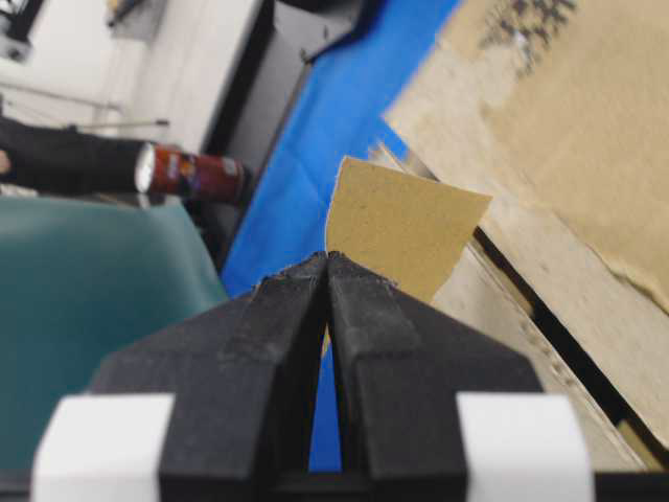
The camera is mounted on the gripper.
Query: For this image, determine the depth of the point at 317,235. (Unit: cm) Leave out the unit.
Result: 56.7
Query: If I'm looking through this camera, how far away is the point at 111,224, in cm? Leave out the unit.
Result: 75.3
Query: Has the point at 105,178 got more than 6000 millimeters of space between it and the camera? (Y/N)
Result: N
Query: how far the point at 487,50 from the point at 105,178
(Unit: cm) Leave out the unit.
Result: 249.3
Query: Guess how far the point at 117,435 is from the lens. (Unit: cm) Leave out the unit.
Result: 6.3
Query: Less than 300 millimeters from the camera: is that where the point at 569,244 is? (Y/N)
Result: Y
